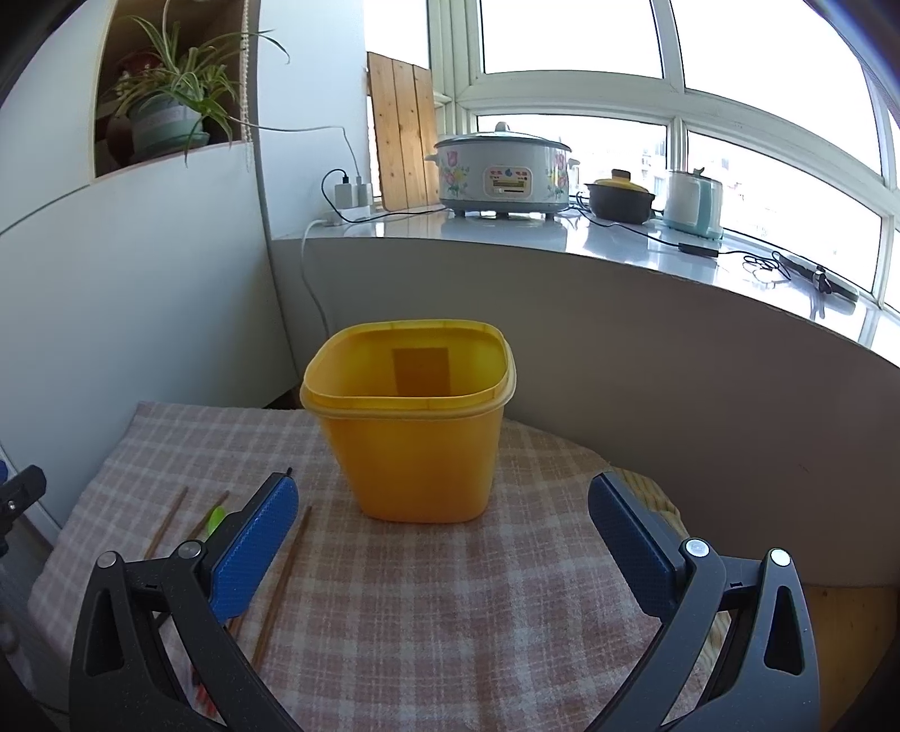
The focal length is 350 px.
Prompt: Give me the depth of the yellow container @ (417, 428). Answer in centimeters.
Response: 20.1 centimeters

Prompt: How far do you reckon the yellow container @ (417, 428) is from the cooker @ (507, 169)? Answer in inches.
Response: 18.9 inches

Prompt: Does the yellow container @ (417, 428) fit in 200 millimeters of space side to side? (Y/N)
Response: Y

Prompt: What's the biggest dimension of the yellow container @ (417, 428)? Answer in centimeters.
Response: 16.8 centimeters

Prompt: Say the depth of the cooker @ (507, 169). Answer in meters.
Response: 0.489 meters

